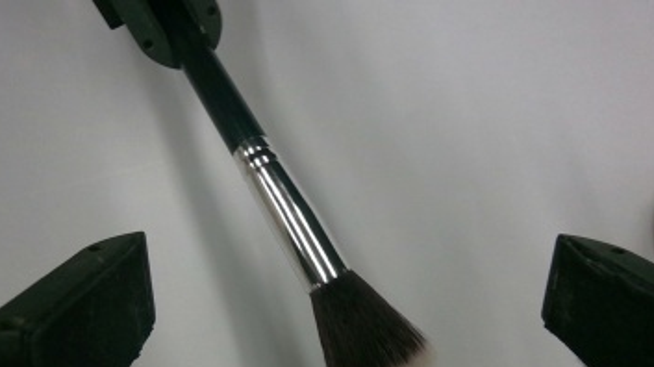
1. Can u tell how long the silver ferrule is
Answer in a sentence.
The longest visible dimension of the silver ferrule is 45 mm.
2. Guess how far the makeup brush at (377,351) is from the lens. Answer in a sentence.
The makeup brush at (377,351) lies at roughly 93 mm from the camera.
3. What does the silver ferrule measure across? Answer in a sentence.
The physical width of the silver ferrule comes out to 11 mm.
